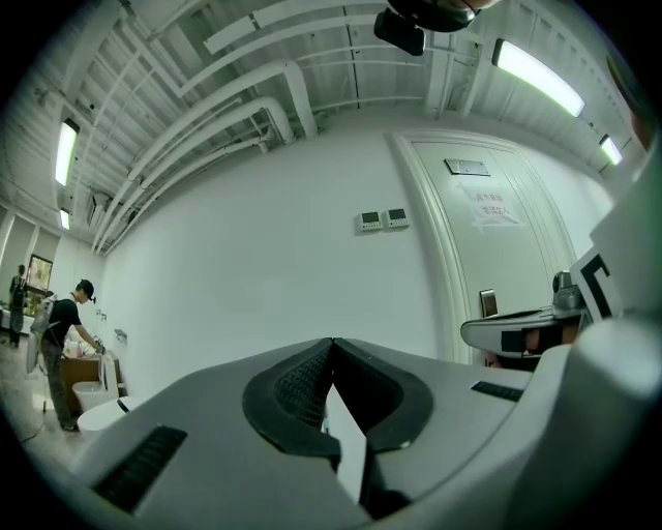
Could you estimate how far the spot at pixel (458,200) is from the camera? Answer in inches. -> 24.3 in
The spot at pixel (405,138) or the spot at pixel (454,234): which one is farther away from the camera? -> The spot at pixel (405,138)
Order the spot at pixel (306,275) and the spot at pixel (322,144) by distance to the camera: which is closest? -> The spot at pixel (306,275)
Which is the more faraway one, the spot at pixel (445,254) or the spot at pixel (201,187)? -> The spot at pixel (201,187)
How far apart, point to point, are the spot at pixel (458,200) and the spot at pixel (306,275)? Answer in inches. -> 32.2 in
